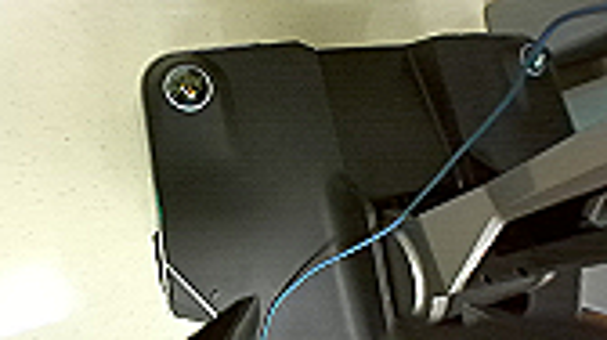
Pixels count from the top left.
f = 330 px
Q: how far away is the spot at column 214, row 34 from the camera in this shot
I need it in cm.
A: Maybe 69 cm.
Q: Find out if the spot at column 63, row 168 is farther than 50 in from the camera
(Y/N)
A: N.
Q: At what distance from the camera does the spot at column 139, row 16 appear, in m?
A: Depth: 0.65 m.
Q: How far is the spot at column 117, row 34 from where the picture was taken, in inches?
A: Roughly 25 in from the viewpoint.
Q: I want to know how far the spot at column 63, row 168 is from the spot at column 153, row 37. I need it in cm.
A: Looks like 30 cm.
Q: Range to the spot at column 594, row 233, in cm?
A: I'd say 24 cm.
